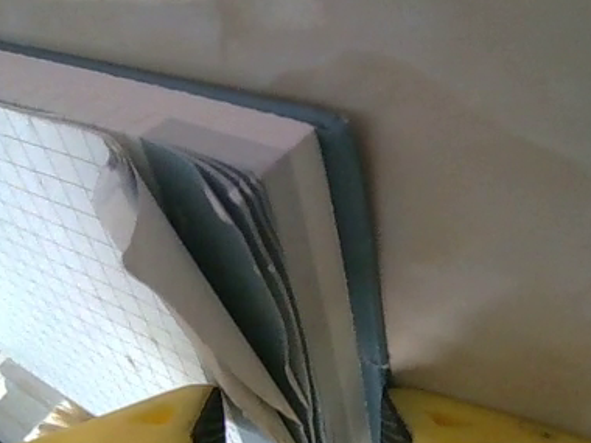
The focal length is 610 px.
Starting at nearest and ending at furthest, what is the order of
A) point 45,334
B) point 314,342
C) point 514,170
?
point 514,170 → point 314,342 → point 45,334

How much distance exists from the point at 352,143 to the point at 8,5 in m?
0.057

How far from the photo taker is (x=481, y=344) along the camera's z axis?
74mm

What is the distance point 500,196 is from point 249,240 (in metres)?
0.026

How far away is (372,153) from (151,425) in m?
0.044

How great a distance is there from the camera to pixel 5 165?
0.304 ft

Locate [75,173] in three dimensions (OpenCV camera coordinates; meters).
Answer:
(-0.029, -0.006, 0.081)

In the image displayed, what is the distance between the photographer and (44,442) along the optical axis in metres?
0.074

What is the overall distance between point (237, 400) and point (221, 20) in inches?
2.04

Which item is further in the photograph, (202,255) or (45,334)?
(45,334)

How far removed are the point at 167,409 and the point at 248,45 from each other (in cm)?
4.9

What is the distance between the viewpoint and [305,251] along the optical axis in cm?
6.9

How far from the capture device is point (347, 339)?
0.083 meters

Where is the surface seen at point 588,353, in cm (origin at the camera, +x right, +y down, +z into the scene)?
(3.1, 1.4, 6.5)

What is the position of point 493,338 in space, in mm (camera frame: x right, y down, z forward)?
(23, 14, 72)

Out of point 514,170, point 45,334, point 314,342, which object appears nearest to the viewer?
point 514,170

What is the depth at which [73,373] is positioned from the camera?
5.72 inches

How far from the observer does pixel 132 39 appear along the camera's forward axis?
0.075m

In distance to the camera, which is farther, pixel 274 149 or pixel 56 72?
pixel 56 72

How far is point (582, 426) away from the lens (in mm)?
73

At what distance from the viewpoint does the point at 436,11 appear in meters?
0.050

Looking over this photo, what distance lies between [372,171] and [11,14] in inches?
2.33
